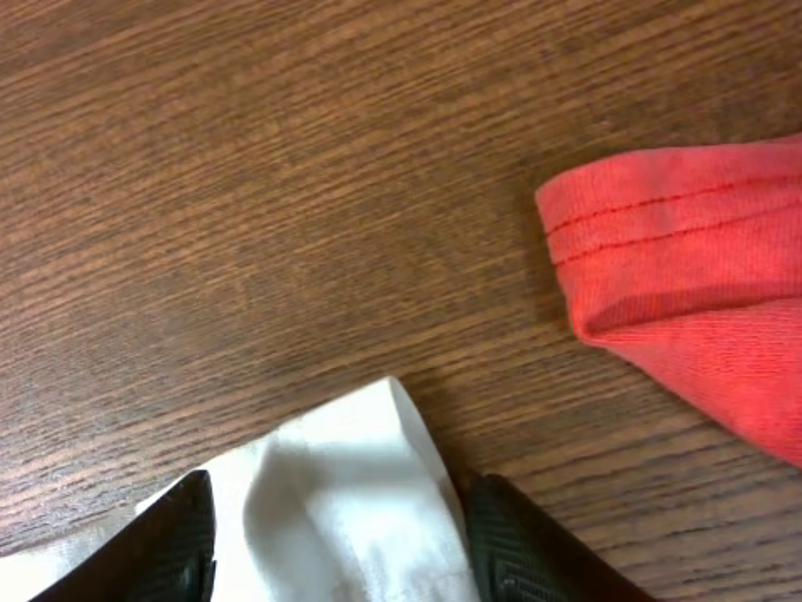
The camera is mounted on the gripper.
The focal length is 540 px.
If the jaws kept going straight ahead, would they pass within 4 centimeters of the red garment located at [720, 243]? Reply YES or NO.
NO

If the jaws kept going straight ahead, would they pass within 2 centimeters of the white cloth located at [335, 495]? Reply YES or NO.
YES

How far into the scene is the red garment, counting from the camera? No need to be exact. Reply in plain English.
Close to 9 centimeters.

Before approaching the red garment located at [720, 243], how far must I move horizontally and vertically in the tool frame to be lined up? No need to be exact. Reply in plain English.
Go 6 centimeters to the right and 4 centimeters up.

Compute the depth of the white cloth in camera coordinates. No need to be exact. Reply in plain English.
11 centimeters or so.

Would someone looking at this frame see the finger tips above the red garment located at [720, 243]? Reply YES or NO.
NO.

